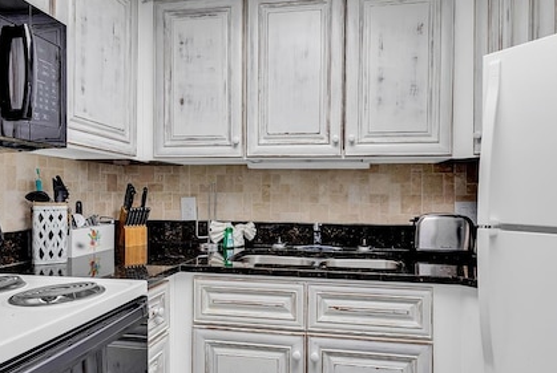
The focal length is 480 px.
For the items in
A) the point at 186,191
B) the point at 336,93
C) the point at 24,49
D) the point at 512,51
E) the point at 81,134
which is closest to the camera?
the point at 24,49

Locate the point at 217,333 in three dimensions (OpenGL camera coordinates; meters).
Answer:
(-0.25, -0.60, -1.92)

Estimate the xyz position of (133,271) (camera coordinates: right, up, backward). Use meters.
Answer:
(-0.54, -0.31, -1.72)

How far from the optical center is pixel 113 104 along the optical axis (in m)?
1.96

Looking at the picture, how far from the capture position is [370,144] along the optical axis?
6.99 ft

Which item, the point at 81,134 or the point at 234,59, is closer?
the point at 81,134

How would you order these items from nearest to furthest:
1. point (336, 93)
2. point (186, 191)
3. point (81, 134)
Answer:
point (81, 134)
point (336, 93)
point (186, 191)

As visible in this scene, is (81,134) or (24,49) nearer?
(24,49)

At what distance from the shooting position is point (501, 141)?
144 cm

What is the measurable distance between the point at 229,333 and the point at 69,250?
74cm

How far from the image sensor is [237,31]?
2223 millimetres

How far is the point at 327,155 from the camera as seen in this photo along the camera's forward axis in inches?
85.0

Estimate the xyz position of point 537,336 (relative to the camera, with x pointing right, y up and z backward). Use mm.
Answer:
(692, -404, -1318)

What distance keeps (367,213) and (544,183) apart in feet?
3.83

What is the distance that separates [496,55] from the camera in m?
1.49

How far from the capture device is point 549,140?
1.30 m

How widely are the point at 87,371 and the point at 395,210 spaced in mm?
1696

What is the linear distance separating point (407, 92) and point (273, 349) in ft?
4.00

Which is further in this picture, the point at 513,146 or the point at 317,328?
the point at 317,328

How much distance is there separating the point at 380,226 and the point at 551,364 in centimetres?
117

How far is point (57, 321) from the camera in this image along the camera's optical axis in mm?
1026

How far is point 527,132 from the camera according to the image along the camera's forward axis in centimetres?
137

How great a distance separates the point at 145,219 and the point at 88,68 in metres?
0.85
